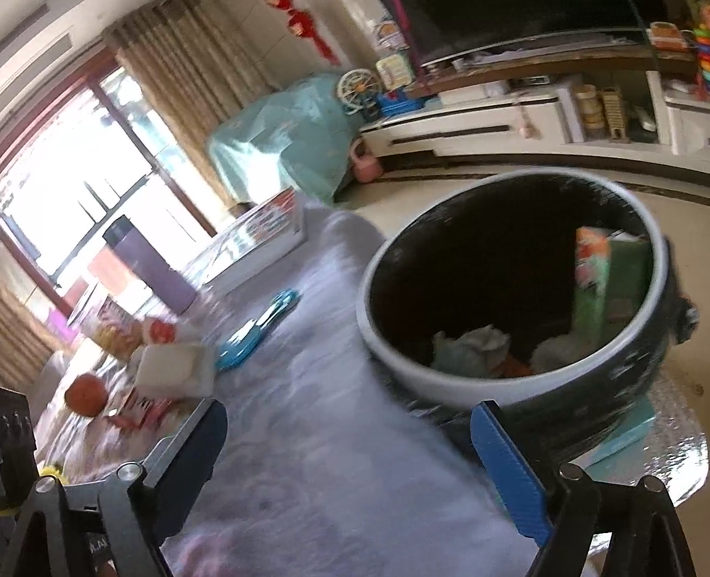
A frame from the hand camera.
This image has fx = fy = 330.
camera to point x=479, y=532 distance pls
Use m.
0.120 m
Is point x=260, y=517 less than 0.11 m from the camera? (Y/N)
N
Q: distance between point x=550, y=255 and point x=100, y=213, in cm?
368.6 cm
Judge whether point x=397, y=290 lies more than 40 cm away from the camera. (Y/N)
N
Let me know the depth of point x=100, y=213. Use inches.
102.8 in
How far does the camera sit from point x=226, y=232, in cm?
72.3 cm
